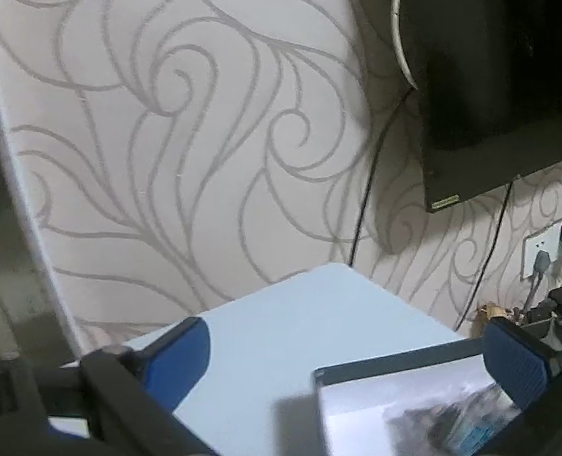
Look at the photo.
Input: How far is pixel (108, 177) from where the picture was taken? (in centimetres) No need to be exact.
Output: 51
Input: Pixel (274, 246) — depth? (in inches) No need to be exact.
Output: 24
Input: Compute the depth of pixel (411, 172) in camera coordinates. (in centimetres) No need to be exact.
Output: 67
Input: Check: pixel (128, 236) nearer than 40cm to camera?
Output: no
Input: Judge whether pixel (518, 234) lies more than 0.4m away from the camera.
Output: yes
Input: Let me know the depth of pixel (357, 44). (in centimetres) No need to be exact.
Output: 58
